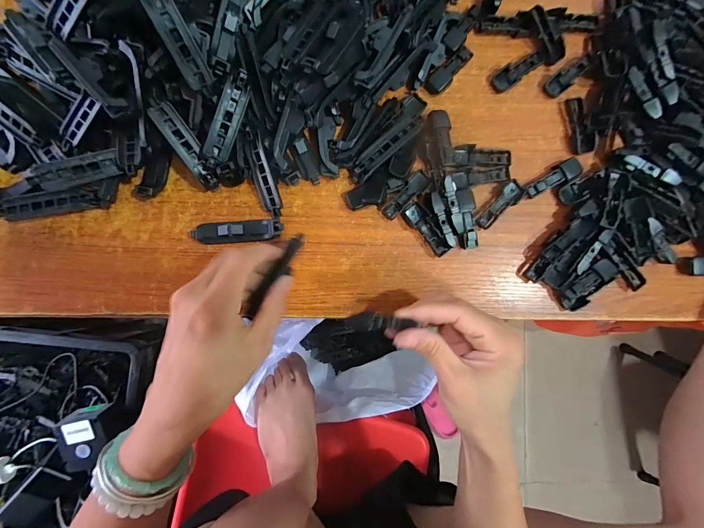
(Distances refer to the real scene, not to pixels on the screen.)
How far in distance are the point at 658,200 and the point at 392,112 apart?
0.776 ft

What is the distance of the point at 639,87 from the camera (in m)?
0.283

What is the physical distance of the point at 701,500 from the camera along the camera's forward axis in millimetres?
261

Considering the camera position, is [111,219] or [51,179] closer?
[51,179]

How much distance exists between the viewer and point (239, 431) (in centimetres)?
49.5

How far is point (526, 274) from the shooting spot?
0.945ft

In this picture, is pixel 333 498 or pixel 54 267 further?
pixel 333 498

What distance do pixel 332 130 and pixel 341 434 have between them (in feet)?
1.343

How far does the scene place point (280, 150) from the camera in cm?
26.2

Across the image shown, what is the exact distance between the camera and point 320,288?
28.3 cm

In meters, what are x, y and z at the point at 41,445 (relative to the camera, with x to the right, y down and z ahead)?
(-0.548, 0.321, 0.582)

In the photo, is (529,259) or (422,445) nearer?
(529,259)

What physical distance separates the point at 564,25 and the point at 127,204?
41.8 cm

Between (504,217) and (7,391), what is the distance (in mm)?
840

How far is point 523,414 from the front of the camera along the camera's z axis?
871mm

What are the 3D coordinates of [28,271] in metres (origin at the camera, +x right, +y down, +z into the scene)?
(-0.267, 0.007, 0.271)

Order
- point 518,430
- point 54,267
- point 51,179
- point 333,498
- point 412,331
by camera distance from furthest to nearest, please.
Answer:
1. point 518,430
2. point 333,498
3. point 54,267
4. point 51,179
5. point 412,331

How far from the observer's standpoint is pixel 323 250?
0.285 metres

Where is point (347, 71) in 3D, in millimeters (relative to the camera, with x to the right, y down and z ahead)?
(-4, -153, 261)

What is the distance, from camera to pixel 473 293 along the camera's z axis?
29.0cm

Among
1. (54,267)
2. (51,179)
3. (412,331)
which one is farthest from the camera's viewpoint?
(54,267)

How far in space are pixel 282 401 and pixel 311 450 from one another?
7.4 cm

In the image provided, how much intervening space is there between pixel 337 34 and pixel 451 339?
24.3 cm
